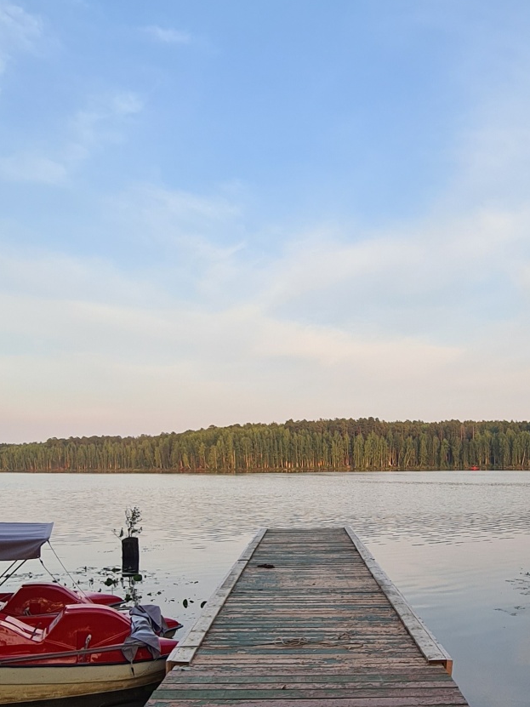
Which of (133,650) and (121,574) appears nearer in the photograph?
(133,650)

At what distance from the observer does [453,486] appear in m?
59.7

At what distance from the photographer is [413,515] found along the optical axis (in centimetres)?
3244

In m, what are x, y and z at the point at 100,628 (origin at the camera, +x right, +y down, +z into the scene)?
(-2.06, 3.53, 8.81)

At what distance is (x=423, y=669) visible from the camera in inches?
250

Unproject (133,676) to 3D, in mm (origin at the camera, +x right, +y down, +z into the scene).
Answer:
(-1666, 4178, 8764)

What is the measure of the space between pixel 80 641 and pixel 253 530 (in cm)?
1846

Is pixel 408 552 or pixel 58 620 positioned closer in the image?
pixel 58 620

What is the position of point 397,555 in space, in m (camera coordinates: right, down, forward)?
(3.91, 6.03, 20.02)

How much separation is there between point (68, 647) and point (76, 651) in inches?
10.9

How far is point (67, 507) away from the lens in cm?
4031

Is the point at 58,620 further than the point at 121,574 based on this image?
No

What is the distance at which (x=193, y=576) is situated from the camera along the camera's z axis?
17.6m

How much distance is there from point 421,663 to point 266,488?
5317cm

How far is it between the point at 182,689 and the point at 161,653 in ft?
10.3

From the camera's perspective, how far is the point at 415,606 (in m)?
13.6

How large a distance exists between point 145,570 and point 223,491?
1496 inches

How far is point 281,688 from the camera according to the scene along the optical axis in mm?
5944

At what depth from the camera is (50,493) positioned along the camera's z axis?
55360 millimetres

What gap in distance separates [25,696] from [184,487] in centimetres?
5917

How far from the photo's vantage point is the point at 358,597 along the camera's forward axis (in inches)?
387
